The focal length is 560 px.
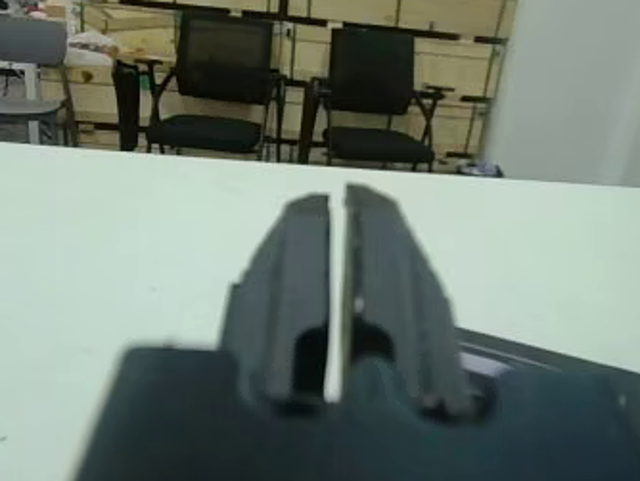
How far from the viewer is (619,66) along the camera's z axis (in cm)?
263.2

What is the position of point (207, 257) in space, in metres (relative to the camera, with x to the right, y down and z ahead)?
(-0.076, 0.012, 0.386)

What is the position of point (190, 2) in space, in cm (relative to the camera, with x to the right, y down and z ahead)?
(-64.4, -118.5, 285.9)

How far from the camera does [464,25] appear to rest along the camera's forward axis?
2.88m

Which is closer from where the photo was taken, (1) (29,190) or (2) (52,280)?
(2) (52,280)

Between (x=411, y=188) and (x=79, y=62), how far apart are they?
2.35m

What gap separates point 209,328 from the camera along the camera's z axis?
11.87 inches

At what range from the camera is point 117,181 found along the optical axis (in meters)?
0.53

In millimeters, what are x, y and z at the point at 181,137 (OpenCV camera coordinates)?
(-548, -408, 2249)

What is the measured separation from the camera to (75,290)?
1.069ft

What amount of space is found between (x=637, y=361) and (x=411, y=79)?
238.6 centimetres

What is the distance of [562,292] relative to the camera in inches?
15.17

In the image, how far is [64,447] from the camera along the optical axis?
0.21m

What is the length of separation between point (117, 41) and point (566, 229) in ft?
8.83

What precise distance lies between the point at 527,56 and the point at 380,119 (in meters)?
0.75

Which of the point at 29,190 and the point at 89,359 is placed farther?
the point at 29,190

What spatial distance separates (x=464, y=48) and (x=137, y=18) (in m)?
1.61

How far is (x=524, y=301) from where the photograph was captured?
366 millimetres

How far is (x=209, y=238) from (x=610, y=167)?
2.81 meters

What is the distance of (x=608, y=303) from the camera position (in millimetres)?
374
